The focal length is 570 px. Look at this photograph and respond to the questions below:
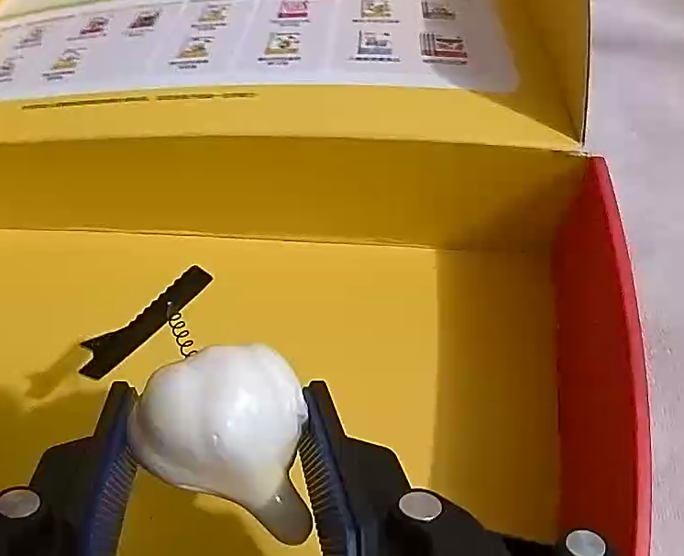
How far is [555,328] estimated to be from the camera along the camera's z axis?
19.2 centimetres

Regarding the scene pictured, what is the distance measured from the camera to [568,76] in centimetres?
17.1

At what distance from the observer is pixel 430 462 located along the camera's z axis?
6.68 inches

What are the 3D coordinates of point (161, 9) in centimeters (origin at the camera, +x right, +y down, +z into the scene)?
(-8.1, -12.8, 23.8)

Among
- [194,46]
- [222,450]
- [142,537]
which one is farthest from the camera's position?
[194,46]

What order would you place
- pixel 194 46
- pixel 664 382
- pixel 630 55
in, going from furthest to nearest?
pixel 630 55 → pixel 194 46 → pixel 664 382

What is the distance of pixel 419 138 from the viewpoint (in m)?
0.171

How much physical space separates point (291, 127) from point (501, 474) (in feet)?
0.421

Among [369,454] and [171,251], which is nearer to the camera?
[369,454]

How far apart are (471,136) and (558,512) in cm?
11.9

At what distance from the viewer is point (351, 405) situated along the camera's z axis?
0.181m

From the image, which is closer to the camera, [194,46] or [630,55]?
[194,46]

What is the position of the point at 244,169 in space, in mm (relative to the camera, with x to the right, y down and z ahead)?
(-33, -37, 188)

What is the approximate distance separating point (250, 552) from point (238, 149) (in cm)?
12.8

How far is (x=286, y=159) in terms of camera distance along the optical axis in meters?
0.182

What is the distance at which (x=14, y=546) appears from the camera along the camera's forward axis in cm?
6.2

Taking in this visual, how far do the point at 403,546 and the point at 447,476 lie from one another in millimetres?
96

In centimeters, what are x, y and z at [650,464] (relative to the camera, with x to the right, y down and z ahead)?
(7.5, 4.3, 11.5)

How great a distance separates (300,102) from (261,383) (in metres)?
0.114

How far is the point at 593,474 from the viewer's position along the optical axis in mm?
139

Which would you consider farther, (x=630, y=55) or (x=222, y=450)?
(x=630, y=55)

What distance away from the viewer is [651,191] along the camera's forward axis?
217mm
